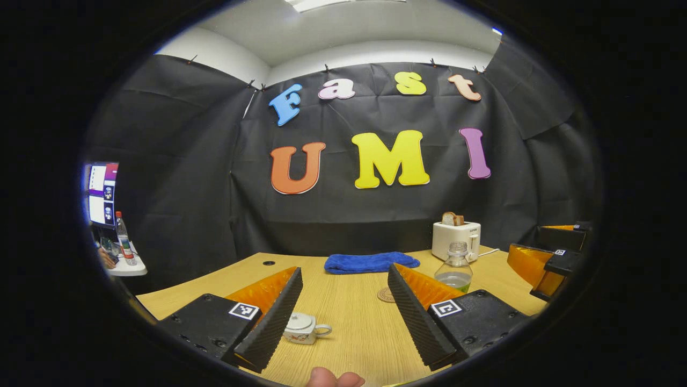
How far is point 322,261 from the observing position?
26.34 inches

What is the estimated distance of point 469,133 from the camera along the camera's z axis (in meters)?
0.620

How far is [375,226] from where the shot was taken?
0.701 metres

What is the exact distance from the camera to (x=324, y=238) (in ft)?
2.429

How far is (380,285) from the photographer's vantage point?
420 mm

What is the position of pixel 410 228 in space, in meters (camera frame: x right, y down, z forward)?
(0.283, 0.155, 0.677)

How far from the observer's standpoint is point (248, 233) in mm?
838

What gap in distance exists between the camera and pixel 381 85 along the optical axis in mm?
777

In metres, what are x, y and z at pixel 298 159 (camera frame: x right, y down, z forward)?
(-0.229, -0.209, 0.824)

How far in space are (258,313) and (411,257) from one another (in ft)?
1.849

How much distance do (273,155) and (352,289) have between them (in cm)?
81.2

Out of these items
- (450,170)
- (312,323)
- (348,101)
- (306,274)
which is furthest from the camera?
(348,101)

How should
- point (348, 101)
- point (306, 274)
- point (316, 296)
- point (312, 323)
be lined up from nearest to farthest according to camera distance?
point (312, 323) < point (316, 296) < point (306, 274) < point (348, 101)

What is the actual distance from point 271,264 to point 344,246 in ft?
1.080

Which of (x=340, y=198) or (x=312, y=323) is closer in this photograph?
(x=312, y=323)

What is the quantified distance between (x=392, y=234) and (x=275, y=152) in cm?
75.1

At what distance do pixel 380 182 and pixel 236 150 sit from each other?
2.879 ft

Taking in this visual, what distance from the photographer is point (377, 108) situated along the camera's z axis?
0.764 metres

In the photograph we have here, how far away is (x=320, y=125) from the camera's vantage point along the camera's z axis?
82.5 cm

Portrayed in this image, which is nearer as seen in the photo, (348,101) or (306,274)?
(306,274)

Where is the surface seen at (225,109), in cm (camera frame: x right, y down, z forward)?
(-77.9, -64.6, 78.8)

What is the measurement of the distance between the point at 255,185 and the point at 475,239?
1.005 m

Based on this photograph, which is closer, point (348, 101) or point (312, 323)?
point (312, 323)
